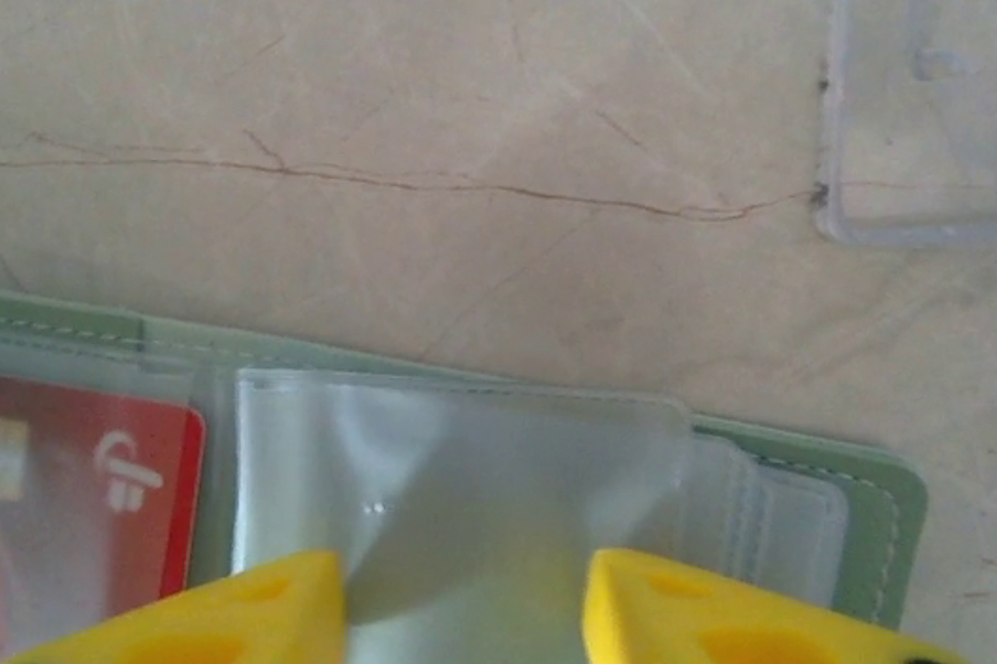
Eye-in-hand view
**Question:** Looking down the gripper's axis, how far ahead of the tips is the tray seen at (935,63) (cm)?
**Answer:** 2.4 centimeters

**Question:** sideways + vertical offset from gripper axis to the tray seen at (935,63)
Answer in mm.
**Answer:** right 56 millimeters, up 60 millimeters

